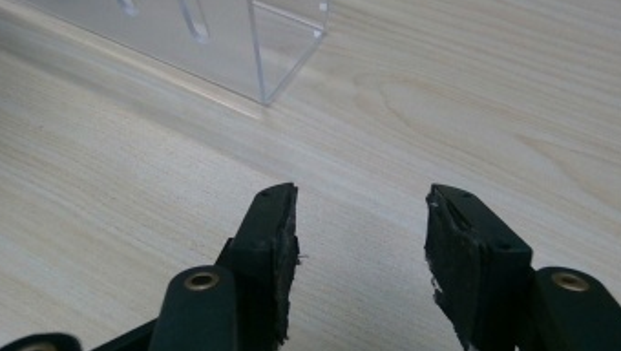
Checking point [183, 116] against point [589, 291], the one with less depth is point [589, 291].
Measured from the camera, point [340, 92] is 19 centimeters away.
Comparing point [355, 265] and point [547, 21], the smaller distance from the camera belongs to point [355, 265].
Point [220, 187] is at a depth of 16 centimeters.
Straight-line distance, point [589, 291] to point [220, 187]: 13 centimeters.
The distance between the lens and point [349, 161] is 17 centimeters.
The actual distance between point [340, 92] and point [547, 21] is close to 14 centimeters.
In the real scene, point [349, 161] and point [183, 116] are separated by 8 centimeters, point to point.
